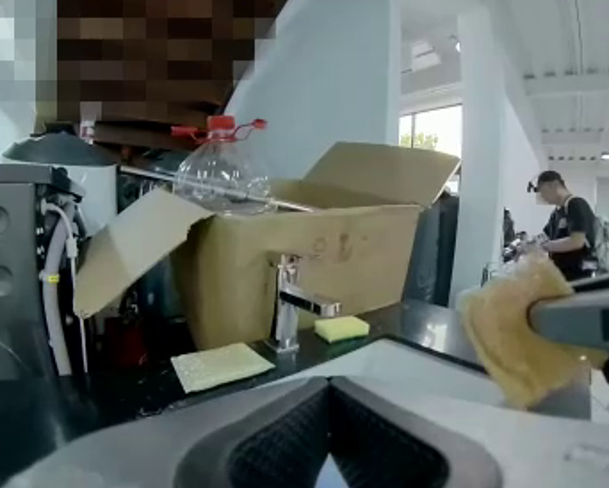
How far off is the point at x=89, y=184 from whoever took this picture in metres? -> 0.93 m
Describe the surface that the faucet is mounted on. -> A shiny black countertop
what is distance between the sponge at pixel x=513, y=335 and the point at x=296, y=38
(in metres) -> 1.77 m
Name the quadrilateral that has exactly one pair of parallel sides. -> A trapezoid (or trapezium)
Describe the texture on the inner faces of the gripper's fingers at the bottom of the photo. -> A fine, dark, grid-like texture
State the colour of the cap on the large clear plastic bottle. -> The cap is red.
